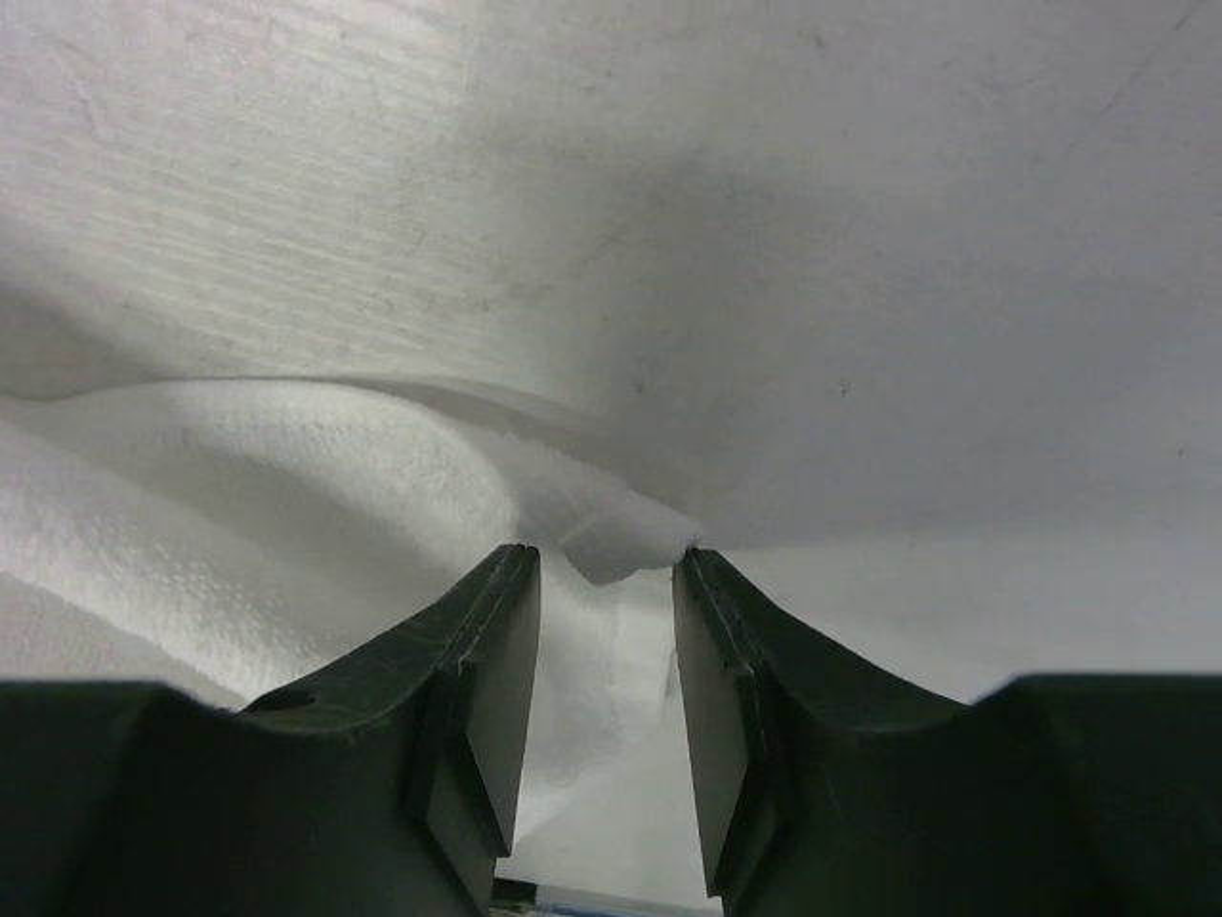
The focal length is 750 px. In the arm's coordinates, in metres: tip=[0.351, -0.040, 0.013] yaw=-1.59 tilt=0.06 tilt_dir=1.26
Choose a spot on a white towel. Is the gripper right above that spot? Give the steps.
White towel: pixel (210, 535)
Going straight down, the gripper lands at: (592, 550)
Error right in the picture ≈ -0.070 m
Error up in the picture ≈ 0.011 m
Picture right, in the arm's axes = (cos(yaw), sin(yaw)) = (cos(-1.59), sin(-1.59)) = (-0.019, -1.000)
Picture up, in the arm's axes = (-sin(yaw), cos(yaw)) = (1.000, -0.019)
Move = error right · picture right + error up · picture up = -0.070 · (-0.019, -1.000) + 0.011 · (1.000, -0.019) = (0.012, 0.070) m
Goal = tip + move = (0.351, -0.040) + (0.012, 0.070) = (0.363, 0.030) m
Length of the move = √(0.012² + 0.070²) = 0.071 m
Lined up (within 0.02 m)? 0.071 ≥ 0.02, so no
